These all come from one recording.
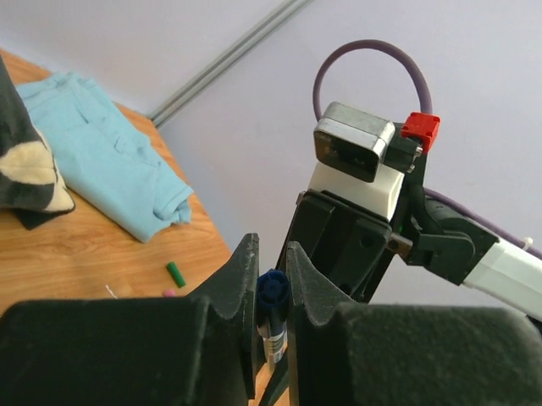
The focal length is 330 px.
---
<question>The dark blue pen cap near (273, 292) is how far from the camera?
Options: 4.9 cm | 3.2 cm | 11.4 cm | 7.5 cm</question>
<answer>11.4 cm</answer>
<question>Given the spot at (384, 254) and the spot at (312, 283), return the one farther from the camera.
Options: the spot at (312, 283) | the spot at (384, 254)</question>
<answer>the spot at (384, 254)</answer>
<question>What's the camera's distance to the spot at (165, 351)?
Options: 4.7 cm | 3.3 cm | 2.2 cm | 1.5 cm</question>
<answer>3.3 cm</answer>
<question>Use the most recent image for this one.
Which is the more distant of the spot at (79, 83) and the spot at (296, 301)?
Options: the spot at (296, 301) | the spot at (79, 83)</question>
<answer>the spot at (79, 83)</answer>
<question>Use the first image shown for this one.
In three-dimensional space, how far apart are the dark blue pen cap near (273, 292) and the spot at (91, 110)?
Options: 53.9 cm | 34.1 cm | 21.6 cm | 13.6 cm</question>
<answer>53.9 cm</answer>
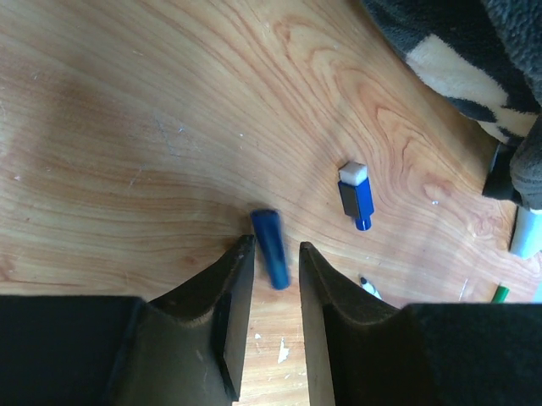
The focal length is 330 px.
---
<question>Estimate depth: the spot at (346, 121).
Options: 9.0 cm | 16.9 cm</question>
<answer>16.9 cm</answer>
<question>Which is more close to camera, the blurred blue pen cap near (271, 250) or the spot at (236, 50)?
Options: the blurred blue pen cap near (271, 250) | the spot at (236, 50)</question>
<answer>the spot at (236, 50)</answer>
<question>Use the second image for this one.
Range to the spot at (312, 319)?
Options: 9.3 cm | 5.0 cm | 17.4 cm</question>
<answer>9.3 cm</answer>
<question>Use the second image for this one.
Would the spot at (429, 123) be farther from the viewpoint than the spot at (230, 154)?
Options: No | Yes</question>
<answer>Yes</answer>
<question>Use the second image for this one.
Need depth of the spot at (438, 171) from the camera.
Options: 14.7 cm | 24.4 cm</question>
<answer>24.4 cm</answer>
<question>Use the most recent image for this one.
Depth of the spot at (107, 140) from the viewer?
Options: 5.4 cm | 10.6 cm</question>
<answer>10.6 cm</answer>
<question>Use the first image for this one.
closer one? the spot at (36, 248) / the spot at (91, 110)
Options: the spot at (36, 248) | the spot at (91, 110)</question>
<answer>the spot at (36, 248)</answer>
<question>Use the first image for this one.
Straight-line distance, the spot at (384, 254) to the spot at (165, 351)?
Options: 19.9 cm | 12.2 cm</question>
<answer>19.9 cm</answer>
